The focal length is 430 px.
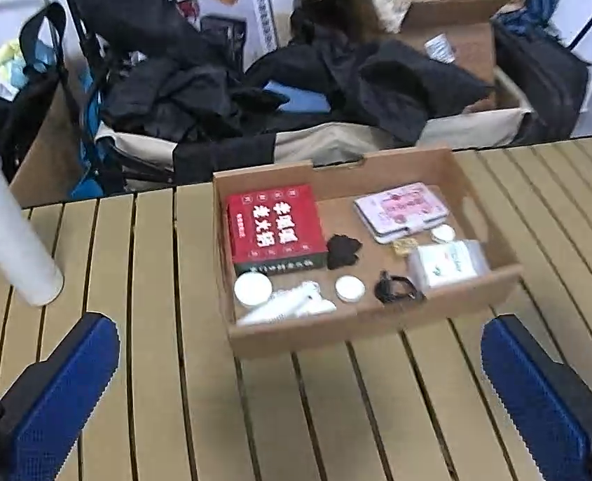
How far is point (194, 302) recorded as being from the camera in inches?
18.59

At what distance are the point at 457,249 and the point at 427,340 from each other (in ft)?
0.347

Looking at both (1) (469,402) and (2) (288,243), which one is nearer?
(1) (469,402)

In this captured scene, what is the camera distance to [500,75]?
2.486 ft

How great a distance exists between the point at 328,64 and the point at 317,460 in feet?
2.236

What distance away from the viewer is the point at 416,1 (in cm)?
58.4

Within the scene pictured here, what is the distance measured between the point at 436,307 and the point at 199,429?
10.31 inches

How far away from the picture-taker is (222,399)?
403 millimetres

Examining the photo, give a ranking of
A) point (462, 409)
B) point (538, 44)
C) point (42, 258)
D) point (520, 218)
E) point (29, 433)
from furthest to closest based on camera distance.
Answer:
1. point (538, 44)
2. point (520, 218)
3. point (42, 258)
4. point (462, 409)
5. point (29, 433)

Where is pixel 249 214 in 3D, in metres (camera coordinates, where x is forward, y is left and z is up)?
(0.503, 0.055, 0.030)

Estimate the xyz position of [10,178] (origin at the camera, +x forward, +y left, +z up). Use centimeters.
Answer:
(59.3, 46.9, 8.9)

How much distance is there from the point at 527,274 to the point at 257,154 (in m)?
0.421

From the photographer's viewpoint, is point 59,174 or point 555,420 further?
point 59,174

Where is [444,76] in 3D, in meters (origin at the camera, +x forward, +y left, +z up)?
(0.570, -0.218, 0.235)

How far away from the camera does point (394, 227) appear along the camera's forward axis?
19.90 inches

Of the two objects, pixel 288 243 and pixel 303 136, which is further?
pixel 303 136

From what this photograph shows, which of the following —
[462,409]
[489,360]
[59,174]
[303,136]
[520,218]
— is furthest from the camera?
[59,174]

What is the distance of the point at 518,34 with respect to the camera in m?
0.848

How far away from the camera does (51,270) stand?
1.484ft

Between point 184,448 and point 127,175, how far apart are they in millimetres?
461

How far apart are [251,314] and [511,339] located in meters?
0.365

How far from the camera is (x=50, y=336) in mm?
434

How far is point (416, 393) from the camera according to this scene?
40.4cm
